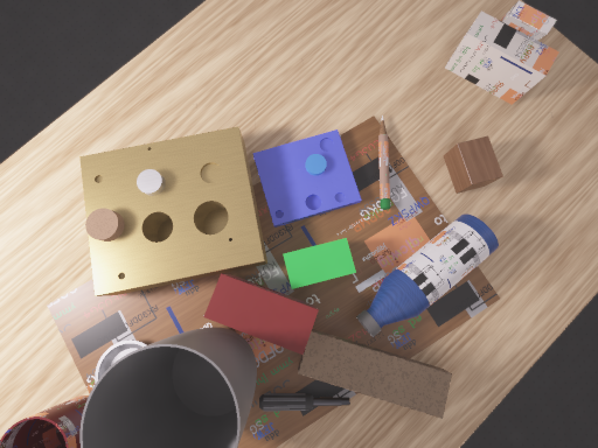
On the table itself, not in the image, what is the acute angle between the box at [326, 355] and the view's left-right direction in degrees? 16
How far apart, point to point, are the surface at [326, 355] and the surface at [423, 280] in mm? 142
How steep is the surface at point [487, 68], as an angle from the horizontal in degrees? 90
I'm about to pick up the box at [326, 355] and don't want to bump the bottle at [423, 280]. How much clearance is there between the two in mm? 14
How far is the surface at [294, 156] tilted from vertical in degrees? 90
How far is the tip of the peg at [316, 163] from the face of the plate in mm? 8
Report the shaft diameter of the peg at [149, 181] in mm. 29
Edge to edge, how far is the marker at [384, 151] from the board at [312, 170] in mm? 26
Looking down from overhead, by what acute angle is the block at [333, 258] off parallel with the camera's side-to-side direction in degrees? 14
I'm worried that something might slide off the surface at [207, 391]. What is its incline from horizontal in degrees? 0
